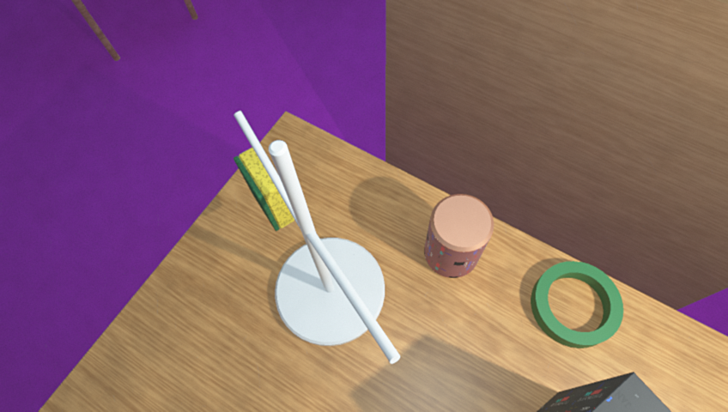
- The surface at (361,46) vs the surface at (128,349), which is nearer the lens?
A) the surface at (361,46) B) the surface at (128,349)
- B) the surface at (128,349)
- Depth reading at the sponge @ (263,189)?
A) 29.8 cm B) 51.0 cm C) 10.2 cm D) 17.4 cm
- B) 51.0 cm
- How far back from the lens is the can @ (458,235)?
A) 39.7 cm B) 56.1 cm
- B) 56.1 cm
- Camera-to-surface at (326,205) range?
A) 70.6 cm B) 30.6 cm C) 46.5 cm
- A) 70.6 cm
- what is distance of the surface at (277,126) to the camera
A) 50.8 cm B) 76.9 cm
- B) 76.9 cm
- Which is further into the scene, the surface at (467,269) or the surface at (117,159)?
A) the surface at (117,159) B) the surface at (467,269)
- A) the surface at (117,159)
